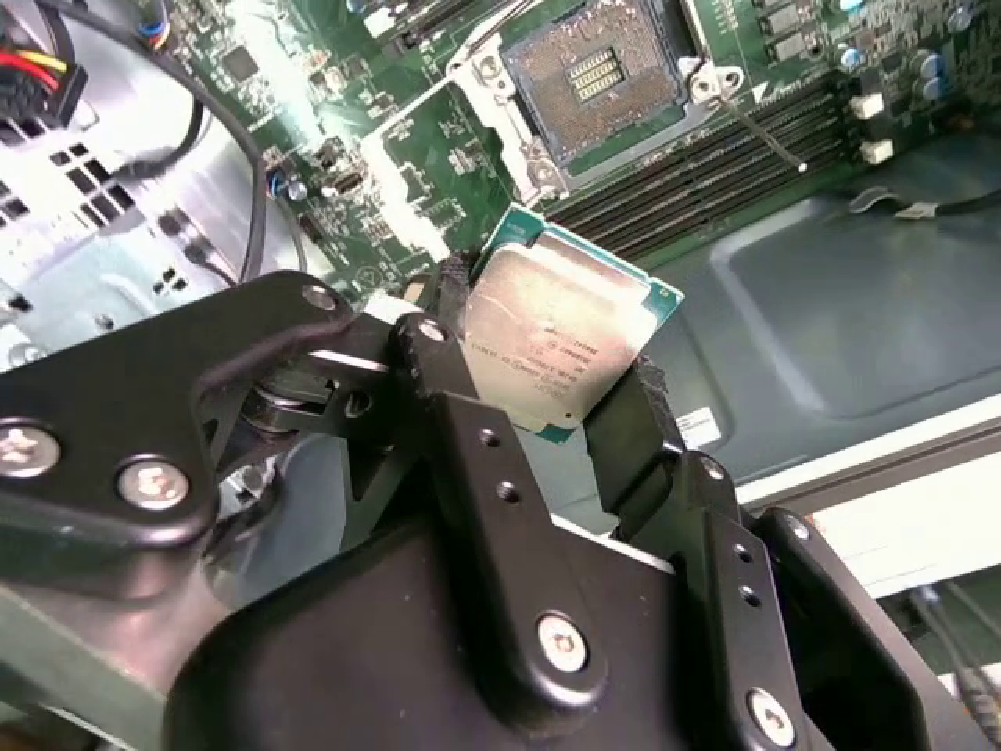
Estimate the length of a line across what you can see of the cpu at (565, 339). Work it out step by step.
True span ≈ 4.2 cm
Edge pixels: (470, 287), (624, 372)
Span in the image = √((624 - 470)² + (372 - 287)²) = 176 px
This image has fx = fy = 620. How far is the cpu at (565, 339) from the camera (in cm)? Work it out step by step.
Distance = focal length · true span / span in the image = 620 · 4.2 / 176 = 14.8 cm
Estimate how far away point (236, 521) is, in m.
0.282
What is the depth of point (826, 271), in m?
0.240
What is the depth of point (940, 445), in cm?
15.8
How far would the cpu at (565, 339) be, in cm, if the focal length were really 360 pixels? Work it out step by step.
Distance = focal length · true span / span in the image = 360 · 4.2 / 176 = 8.6 cm
